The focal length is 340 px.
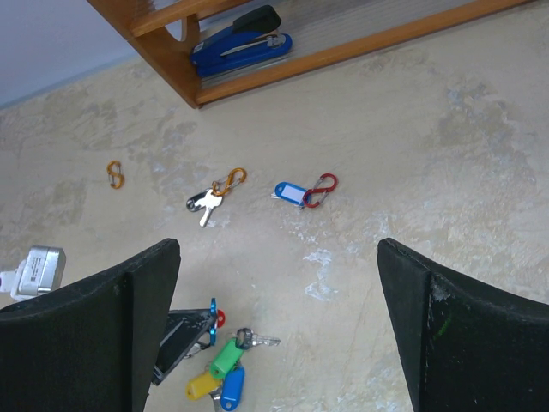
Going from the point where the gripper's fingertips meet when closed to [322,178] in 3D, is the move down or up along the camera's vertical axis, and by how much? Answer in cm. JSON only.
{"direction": "up", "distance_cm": 5.6}

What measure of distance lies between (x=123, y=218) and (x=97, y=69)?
32.4 centimetres

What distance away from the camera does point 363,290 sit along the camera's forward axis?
1.214 feet

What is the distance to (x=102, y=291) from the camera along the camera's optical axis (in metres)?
0.088

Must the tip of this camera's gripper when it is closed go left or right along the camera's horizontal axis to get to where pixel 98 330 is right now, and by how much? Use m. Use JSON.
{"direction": "left", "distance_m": 0.045}

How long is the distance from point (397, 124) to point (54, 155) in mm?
577

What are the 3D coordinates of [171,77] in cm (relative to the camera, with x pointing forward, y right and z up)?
(44.7, -14.5, 17.7)

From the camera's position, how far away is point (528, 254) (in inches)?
13.05

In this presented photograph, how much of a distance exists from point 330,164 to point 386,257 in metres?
0.298

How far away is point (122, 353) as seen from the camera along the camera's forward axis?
9.6cm

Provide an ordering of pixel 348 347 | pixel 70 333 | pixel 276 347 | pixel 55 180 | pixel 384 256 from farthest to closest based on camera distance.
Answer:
pixel 55 180 → pixel 276 347 → pixel 348 347 → pixel 384 256 → pixel 70 333

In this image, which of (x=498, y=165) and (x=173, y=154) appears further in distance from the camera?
(x=173, y=154)

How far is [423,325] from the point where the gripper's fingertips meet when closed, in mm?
68

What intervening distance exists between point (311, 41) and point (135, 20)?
9.46 inches

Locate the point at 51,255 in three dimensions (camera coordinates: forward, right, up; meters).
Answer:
(0.289, -0.199, -0.039)

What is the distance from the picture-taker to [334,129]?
1.438 ft

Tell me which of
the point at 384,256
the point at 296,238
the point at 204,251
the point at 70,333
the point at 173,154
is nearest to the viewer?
the point at 70,333

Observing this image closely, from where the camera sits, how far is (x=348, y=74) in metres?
0.457

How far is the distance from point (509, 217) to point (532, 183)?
0.044 meters

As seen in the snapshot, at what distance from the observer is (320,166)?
0.430m

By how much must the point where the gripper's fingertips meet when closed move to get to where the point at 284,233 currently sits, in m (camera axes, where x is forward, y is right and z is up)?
(0.268, 0.006, -0.013)

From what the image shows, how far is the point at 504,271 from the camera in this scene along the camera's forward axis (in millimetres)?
334

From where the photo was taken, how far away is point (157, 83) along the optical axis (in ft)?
1.861

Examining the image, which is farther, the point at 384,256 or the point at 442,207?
the point at 442,207

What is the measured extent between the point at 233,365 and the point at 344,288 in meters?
0.154

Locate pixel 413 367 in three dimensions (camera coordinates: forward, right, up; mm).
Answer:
(110, 44, -52)

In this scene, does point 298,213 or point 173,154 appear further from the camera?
point 173,154
